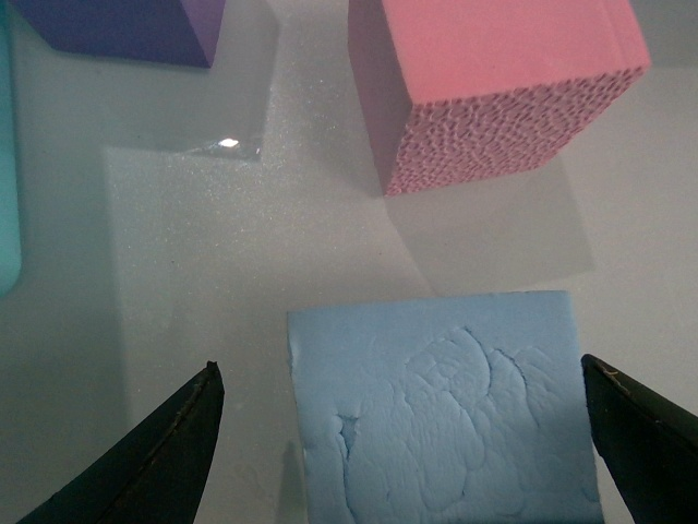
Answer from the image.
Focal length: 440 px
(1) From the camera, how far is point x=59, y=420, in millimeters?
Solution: 139
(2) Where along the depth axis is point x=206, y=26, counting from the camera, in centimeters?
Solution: 15
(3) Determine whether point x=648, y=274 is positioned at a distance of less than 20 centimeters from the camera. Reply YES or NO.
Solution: YES.
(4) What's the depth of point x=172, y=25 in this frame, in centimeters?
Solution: 14
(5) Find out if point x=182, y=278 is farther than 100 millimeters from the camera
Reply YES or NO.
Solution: YES.
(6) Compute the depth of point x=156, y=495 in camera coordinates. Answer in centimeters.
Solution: 7
